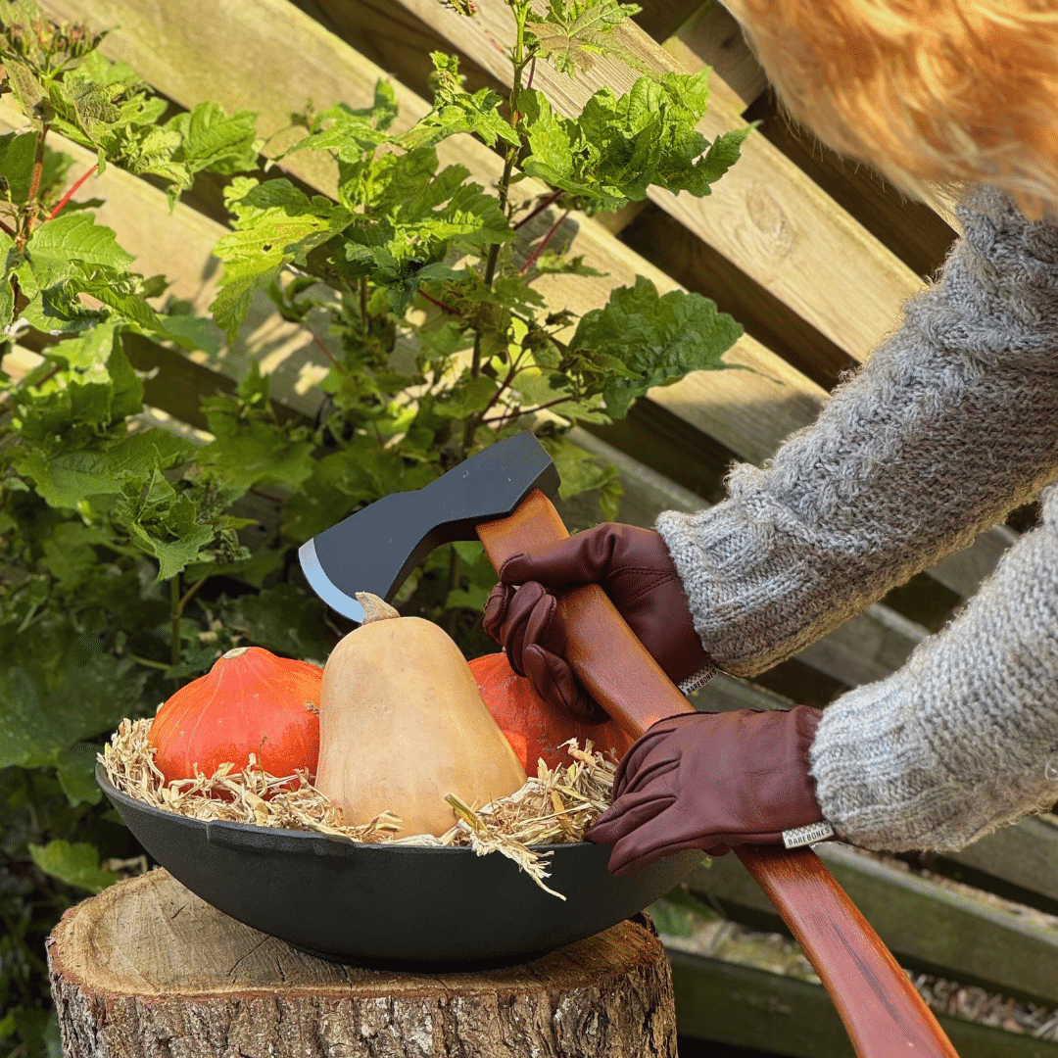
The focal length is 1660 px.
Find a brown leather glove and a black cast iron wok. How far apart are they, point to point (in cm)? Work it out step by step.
Brown leather glove: at (710, 786), depth ≈ 93.5 cm
Black cast iron wok: at (392, 890), depth ≈ 92.6 cm
Gap in the image plane ≈ 18.7 cm
Depth gap = 93.5 − 92.6 = 0.9 cm
Distance = √(gap in the image plane² + depth gap²) = √(18.7² + 0.9²) = 18.7 cm
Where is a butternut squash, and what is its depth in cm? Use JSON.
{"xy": [408, 726], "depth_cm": 97.7}
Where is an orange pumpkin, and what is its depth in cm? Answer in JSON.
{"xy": [241, 716], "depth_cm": 102.6}
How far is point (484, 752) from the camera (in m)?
0.98
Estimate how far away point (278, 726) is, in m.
1.03
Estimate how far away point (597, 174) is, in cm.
116.7
